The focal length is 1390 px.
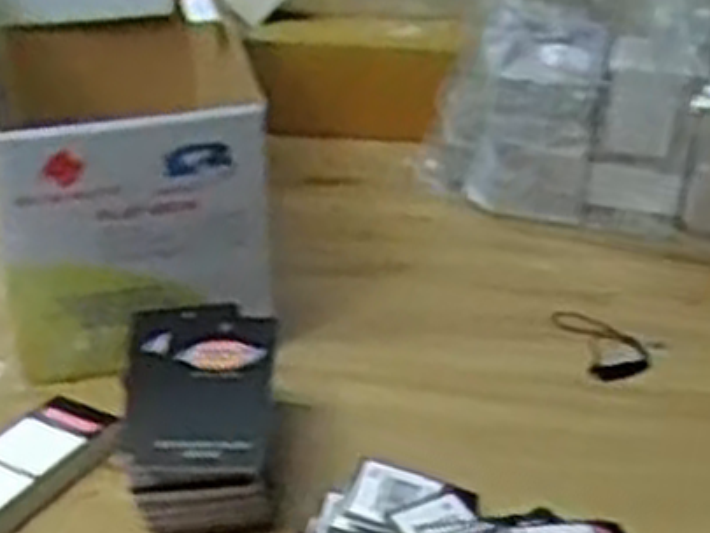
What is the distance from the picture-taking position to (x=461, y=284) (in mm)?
757

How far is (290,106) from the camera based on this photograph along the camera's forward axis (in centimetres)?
90.2

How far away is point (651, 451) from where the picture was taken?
0.625m

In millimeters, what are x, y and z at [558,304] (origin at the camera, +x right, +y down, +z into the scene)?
(108, 20, 735)

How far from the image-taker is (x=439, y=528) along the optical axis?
55.7 cm

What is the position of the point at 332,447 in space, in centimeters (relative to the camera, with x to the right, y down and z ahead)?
(-1.0, 8.3, 63.6)

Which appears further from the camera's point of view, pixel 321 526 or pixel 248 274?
pixel 248 274

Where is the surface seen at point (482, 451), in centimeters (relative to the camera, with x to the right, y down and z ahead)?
(5.8, 8.3, 62.5)

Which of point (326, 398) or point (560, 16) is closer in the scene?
point (326, 398)

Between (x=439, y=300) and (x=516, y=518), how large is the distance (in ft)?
0.636

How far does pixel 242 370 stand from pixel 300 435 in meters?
0.058

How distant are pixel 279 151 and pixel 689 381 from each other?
0.315 metres

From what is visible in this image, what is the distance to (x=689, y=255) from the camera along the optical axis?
771 mm

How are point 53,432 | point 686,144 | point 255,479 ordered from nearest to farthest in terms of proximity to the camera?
point 255,479 < point 53,432 < point 686,144

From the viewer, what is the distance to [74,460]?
60.6 centimetres

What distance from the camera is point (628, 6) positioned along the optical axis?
0.732m

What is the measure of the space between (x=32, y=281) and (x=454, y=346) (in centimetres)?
20.8

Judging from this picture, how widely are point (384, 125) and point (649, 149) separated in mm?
209

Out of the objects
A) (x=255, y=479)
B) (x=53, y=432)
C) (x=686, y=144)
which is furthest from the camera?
(x=686, y=144)

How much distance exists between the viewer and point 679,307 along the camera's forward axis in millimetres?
731

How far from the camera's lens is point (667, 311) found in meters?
0.727

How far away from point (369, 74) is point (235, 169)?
268 mm

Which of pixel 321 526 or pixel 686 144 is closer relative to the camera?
pixel 321 526
